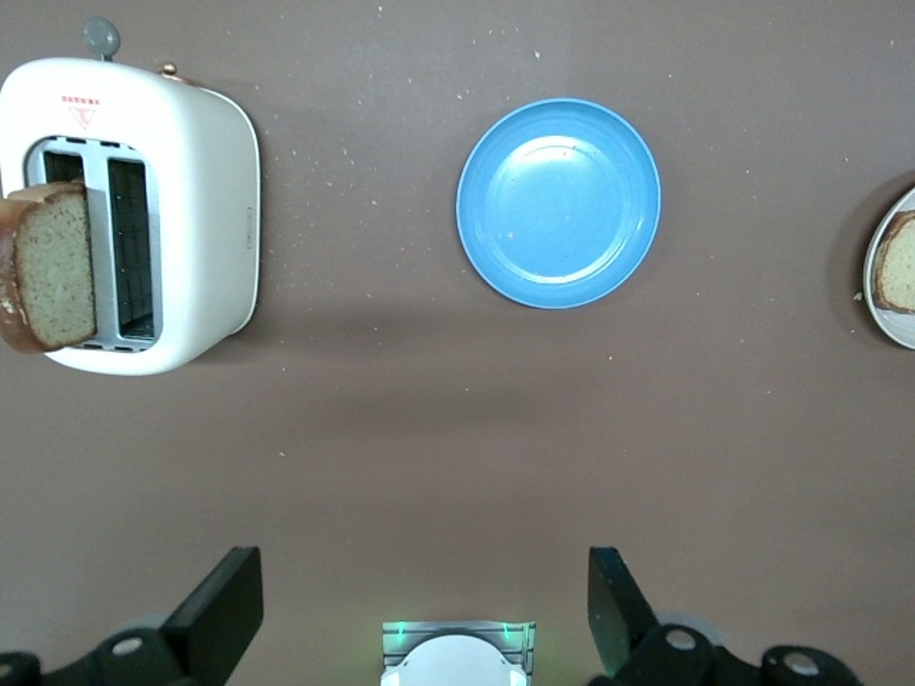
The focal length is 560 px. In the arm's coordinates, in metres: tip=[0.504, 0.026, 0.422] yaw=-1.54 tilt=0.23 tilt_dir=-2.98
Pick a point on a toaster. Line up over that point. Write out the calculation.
Toaster: at (160, 149)
Spot straight below the gripper: (438, 279)
Gap right in the picture: about -0.183 m
Gap up in the picture: about 0.127 m
Picture right, in the arm's axes = (cos(yaw), sin(yaw)) = (cos(-1.54), sin(-1.54)) = (0.031, -1.000)
Picture up, in the arm's axes = (-sin(yaw), cos(yaw)) = (1.000, 0.031)
Move = gap right * picture right + gap up * picture up = -0.183 * (0.031, -1.000) + 0.127 * (1.000, 0.031) = (0.121, 0.187) m
New position = tip + move = (0.504, 0.026) + (0.121, 0.187) = (0.625, 0.213) m
Length of the move = sqrt(0.121^2 + 0.187^2) = 0.223 m
Lined up before moving (within 0.02 m)? 0.223 >= 0.02, so no
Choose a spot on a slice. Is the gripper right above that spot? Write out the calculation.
Slice: at (46, 256)
Spot straight below the gripper: (438, 279)
Gap right in the picture: about -0.245 m
Gap up in the picture: about 0.063 m
Picture right, in the arm's axes = (cos(yaw), sin(yaw)) = (cos(-1.54), sin(-1.54)) = (0.031, -1.000)
Picture up, in the arm's axes = (-sin(yaw), cos(yaw)) = (1.000, 0.031)
Move = gap right * picture right + gap up * picture up = -0.245 * (0.031, -1.000) + 0.063 * (1.000, 0.031) = (0.055, 0.247) m
New position = tip + move = (0.504, 0.026) + (0.055, 0.247) = (0.559, 0.273) m
Length of the move = sqrt(0.055^2 + 0.247^2) = 0.253 m
Lined up (within 0.02 m)? 0.253 >= 0.02, so no
